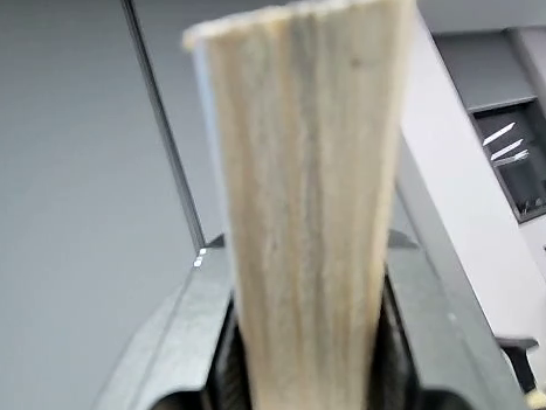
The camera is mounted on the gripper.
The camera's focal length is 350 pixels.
depth of point (x=299, y=315) ... 6 centimeters
depth at point (x=475, y=324) ... 6 centimeters
line length point (x=448, y=312) to point (x=262, y=141) ... 4 centimeters
Euclidean point (x=282, y=238)–point (x=227, y=189) ... 1 centimeter
straight-line distance point (x=299, y=315) to point (x=475, y=324) ... 3 centimeters
point (x=227, y=189) distance from lens ... 5 centimeters
lens-to-point (x=448, y=312) distance ... 6 centimeters
